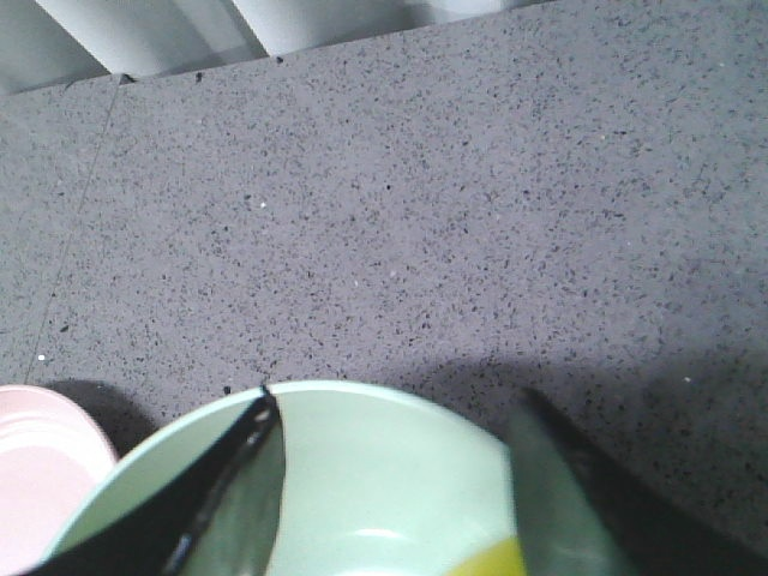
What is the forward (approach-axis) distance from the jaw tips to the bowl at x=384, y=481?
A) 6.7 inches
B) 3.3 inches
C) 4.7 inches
B)
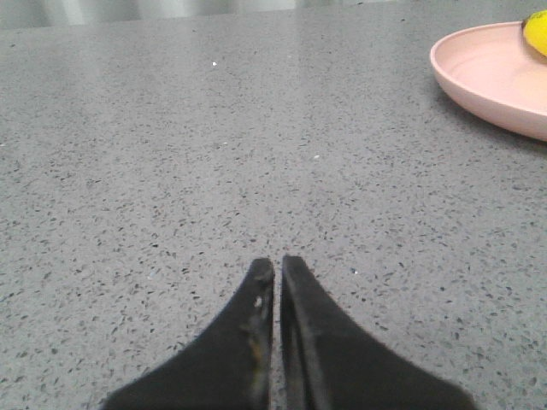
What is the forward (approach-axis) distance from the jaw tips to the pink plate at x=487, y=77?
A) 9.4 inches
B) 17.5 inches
A)
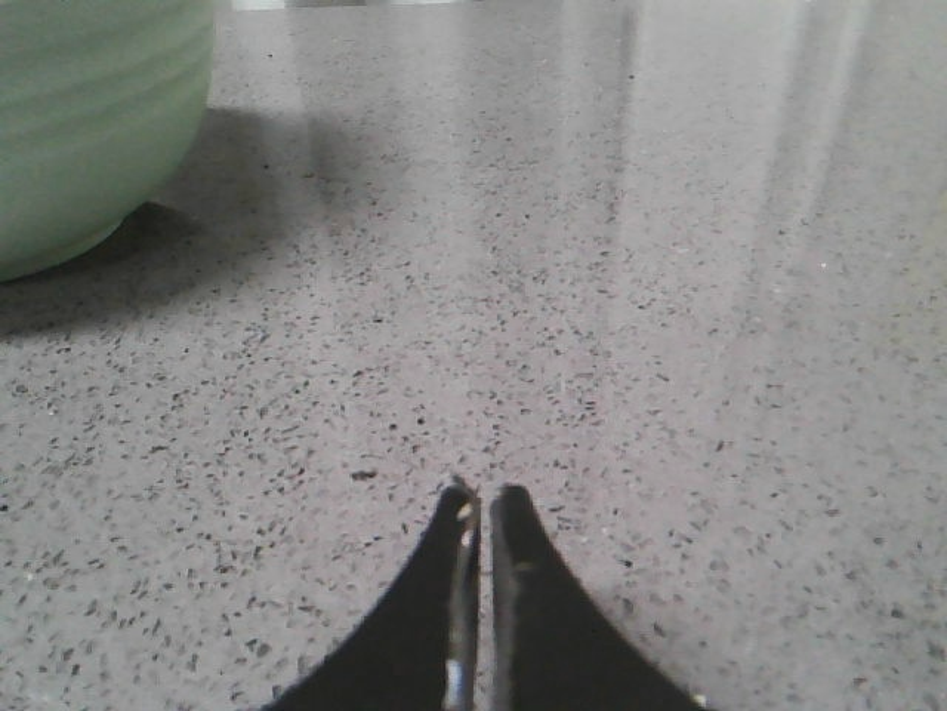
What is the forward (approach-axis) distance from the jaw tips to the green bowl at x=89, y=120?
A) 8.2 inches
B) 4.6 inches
B)
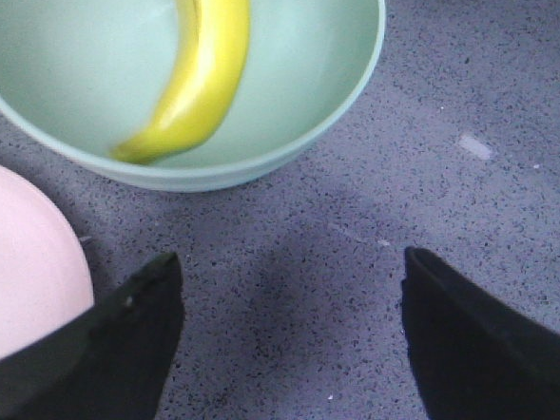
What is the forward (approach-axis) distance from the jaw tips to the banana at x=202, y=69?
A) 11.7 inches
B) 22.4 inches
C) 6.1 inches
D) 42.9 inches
C)
